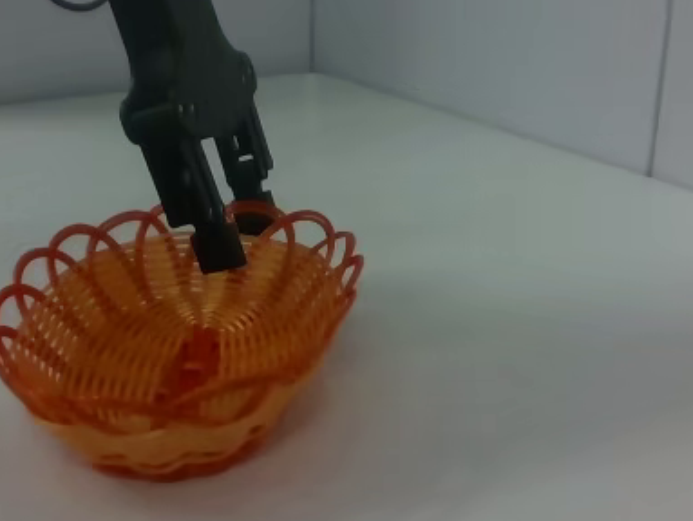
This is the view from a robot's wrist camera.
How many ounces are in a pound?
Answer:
16 ounces
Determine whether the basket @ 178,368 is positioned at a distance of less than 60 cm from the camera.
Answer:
yes
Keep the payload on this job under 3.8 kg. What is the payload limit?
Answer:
3.8 kg
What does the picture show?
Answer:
A black robotic gripper reaches over the rim of an orange woven basket with a looped red edge on a white surface.
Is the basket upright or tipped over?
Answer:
The basket is standing upright with its open top facing up.
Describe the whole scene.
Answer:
An orange woven basket with a red looped rim sits on a plain white surface, with something red at the bottom inside it. A black gripper comes down from above at the far side of the basket. Pale panels stand behind the surface, and the rest of it looks empty.
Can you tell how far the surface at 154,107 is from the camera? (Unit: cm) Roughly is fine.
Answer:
36 cm
